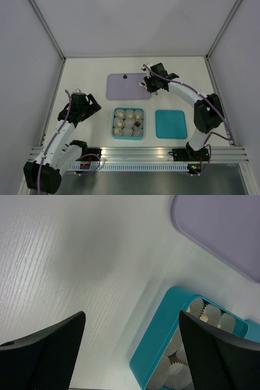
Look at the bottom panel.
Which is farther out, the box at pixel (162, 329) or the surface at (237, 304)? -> The surface at (237, 304) sits farther back.
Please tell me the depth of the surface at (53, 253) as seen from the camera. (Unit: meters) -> Approximately 0.199 m.
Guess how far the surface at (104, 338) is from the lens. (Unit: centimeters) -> Its depth is about 26.1 cm.
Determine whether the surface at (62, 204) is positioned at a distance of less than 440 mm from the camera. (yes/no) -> yes
